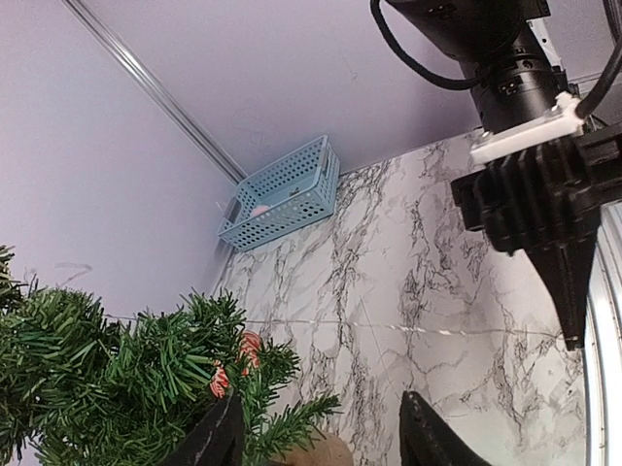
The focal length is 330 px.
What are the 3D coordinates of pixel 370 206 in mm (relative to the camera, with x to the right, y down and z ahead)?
(100, -62, 606)

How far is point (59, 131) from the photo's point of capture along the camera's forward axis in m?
0.529

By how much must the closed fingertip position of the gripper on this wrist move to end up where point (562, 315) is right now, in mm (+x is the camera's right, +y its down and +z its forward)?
(123, -15, 38)

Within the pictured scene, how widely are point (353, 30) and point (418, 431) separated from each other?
668mm

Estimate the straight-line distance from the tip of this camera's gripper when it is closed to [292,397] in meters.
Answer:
0.380

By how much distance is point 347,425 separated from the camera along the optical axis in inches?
13.95

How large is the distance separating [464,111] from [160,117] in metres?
0.739

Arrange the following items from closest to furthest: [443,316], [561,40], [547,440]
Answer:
1. [547,440]
2. [443,316]
3. [561,40]

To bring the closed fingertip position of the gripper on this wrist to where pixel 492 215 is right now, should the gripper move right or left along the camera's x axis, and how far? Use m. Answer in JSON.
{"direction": "right", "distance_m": 0.045}

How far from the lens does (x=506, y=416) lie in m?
0.255

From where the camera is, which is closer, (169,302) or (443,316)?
(443,316)

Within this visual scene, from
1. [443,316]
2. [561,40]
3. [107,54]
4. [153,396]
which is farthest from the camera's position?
[107,54]

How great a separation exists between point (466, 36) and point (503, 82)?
0.039 meters

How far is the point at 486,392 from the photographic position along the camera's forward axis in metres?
0.285

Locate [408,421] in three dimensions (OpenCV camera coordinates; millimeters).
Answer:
(26, 52, 80)

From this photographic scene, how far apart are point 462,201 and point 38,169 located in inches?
28.98

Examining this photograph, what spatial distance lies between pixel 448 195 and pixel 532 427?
0.369m

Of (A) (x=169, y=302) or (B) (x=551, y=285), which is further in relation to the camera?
(A) (x=169, y=302)

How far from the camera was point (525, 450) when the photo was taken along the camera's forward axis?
0.221 m

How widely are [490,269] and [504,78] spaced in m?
0.289

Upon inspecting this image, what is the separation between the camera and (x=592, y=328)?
0.813 ft

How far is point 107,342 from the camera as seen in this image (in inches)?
7.10

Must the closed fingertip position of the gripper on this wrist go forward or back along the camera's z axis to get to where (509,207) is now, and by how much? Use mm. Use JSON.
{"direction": "back", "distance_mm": 18}

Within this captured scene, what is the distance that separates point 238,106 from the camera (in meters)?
0.754

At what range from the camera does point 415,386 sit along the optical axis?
1.112 ft

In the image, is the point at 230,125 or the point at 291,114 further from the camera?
the point at 230,125

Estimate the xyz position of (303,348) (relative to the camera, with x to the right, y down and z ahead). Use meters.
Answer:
(-0.021, 0.166, 0.482)
